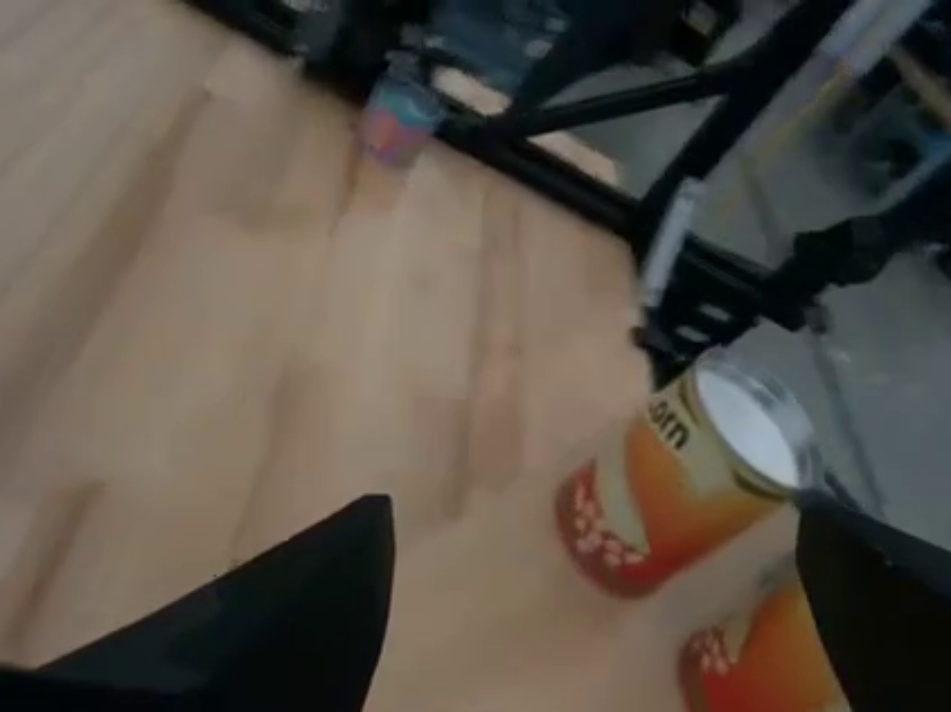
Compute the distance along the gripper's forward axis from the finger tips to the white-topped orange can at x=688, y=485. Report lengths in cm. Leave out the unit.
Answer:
16.5
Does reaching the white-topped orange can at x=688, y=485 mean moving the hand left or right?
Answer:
right
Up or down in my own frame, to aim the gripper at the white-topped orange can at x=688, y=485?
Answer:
down
